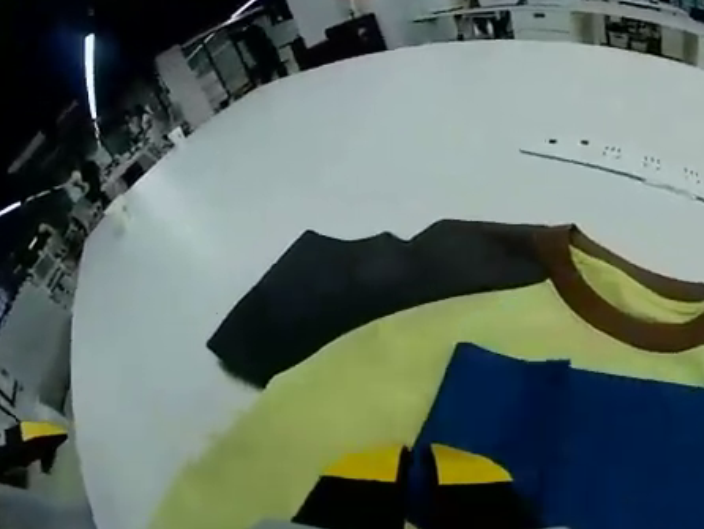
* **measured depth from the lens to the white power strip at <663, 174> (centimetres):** 19
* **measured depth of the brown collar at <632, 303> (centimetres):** 14
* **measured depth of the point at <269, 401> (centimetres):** 19
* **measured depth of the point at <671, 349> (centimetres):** 11
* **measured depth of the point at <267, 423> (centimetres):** 18
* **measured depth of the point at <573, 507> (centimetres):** 9
